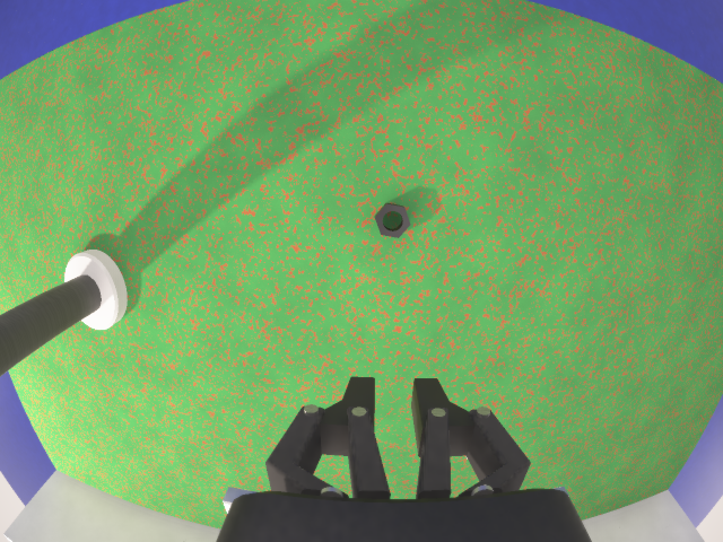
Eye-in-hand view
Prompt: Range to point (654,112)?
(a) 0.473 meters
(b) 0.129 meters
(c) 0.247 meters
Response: c

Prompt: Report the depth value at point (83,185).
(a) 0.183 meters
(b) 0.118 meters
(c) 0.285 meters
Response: c

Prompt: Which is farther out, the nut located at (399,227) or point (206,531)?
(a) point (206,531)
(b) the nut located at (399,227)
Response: a

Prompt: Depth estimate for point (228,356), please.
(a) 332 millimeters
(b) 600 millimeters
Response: a

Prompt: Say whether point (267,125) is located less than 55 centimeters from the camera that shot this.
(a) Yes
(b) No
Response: a

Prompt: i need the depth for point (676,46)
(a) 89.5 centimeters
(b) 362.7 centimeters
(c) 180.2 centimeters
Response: a

